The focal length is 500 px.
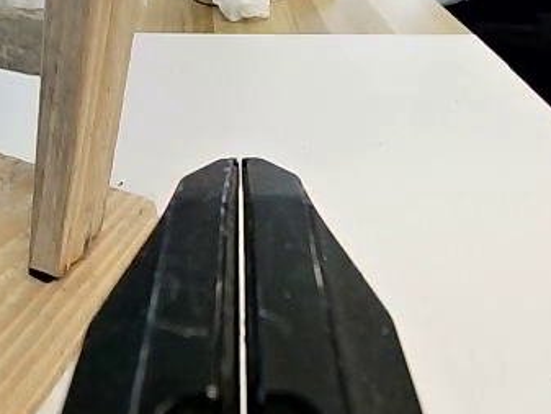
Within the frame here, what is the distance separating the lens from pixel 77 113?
180 millimetres

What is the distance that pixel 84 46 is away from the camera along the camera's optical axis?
0.162 meters

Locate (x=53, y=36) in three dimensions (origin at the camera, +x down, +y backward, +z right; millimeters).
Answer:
(-59, -161, -77)

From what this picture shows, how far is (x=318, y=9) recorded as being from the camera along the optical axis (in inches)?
22.95

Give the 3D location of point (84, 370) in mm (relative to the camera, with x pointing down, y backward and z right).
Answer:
(19, -59, -22)

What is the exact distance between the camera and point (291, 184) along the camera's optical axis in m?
0.080

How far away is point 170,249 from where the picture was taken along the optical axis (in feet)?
0.220

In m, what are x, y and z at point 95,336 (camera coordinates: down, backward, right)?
(0.015, -0.060, -0.022)

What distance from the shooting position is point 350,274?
0.067m

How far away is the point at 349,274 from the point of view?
6.7 centimetres

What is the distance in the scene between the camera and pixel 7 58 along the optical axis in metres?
0.181

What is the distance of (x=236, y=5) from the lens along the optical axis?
0.524 m
